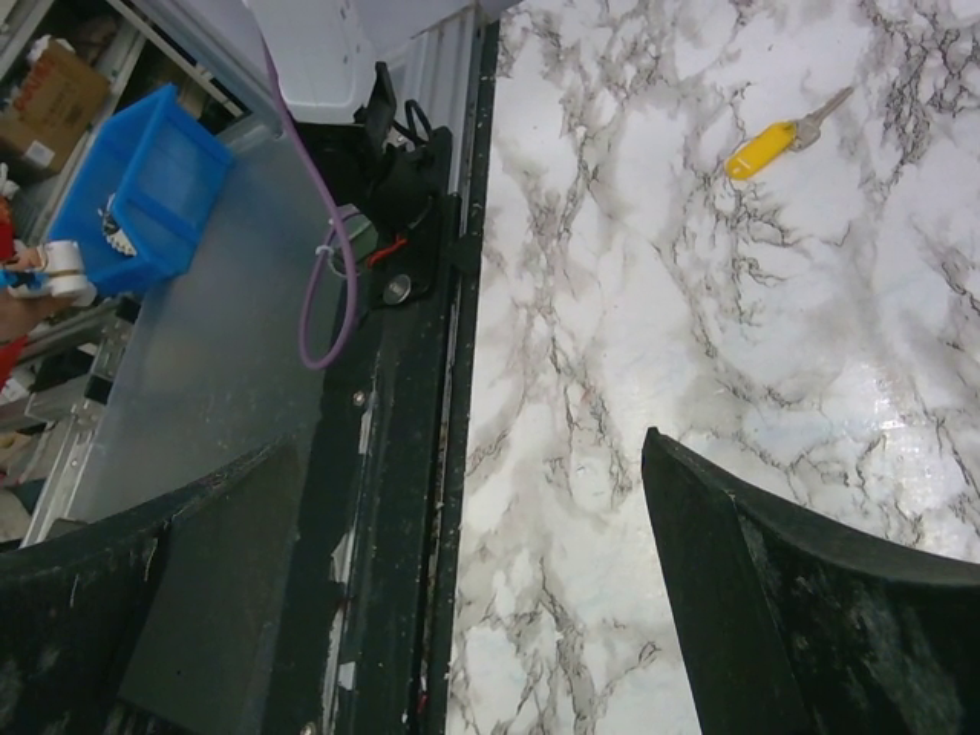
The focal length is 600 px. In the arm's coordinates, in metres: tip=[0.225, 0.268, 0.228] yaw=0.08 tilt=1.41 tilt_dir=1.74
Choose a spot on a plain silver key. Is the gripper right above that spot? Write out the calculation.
Plain silver key: pixel (807, 126)
Where the gripper would land: (683, 586)
Error right in the image: about 0.128 m
Error up in the image: about 0.272 m
Image right, in the arm's axes = (cos(yaw), sin(yaw)) = (cos(0.08), sin(0.08)) = (0.997, 0.080)
Image up, in the arm's axes = (-sin(yaw), cos(yaw)) = (-0.080, 0.997)
Move = error right * image right + error up * image up = 0.128 * (0.997, 0.080) + 0.272 * (-0.080, 0.997) = (0.106, 0.281) m
New position = tip + move = (0.225, 0.268) + (0.106, 0.281) = (0.331, 0.549) m
Length of the move = sqrt(0.106^2 + 0.281^2) = 0.300 m
Lined up (within 0.02 m)? 0.300 >= 0.02, so no
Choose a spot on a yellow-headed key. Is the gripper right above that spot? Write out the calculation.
Yellow-headed key: pixel (760, 152)
Where the gripper would land: (683, 586)
Error right in the image: about 0.096 m
Error up in the image: about 0.263 m
Image right, in the arm's axes = (cos(yaw), sin(yaw)) = (cos(0.08), sin(0.08)) = (0.997, 0.080)
Image up, in the arm's axes = (-sin(yaw), cos(yaw)) = (-0.080, 0.997)
Move = error right * image right + error up * image up = 0.096 * (0.997, 0.080) + 0.263 * (-0.080, 0.997) = (0.075, 0.270) m
New position = tip + move = (0.225, 0.268) + (0.075, 0.270) = (0.300, 0.538) m
Length of the move = sqrt(0.075^2 + 0.270^2) = 0.280 m
Lined up (within 0.02 m)? 0.280 >= 0.02, so no
